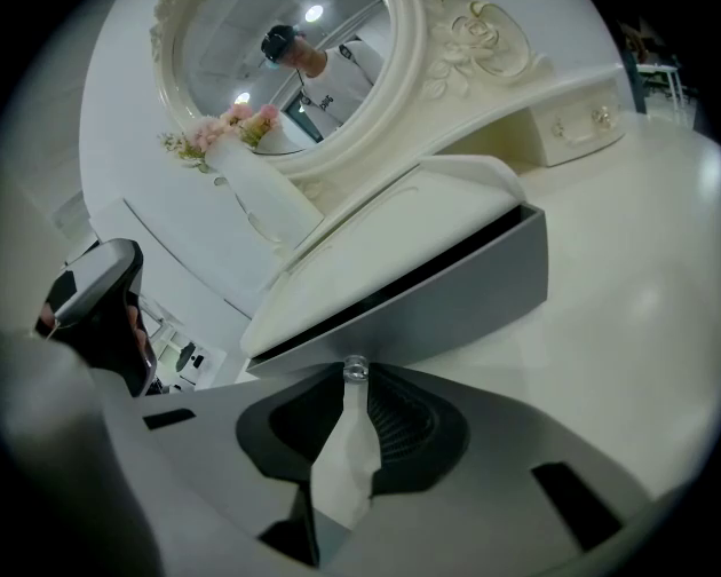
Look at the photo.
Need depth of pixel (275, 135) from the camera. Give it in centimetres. Depth: 28cm.
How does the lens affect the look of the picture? Fisheye distortion with dark corners
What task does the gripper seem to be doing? It seems to be opening or closing a drawer by its clear knob.
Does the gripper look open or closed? Closed, or nearly so
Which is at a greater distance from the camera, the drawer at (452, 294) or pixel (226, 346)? I think pixel (226, 346).
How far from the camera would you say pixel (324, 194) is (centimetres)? Approximately 30cm.
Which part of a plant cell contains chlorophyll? The chloroplasts
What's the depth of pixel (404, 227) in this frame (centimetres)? 10cm, roughly.
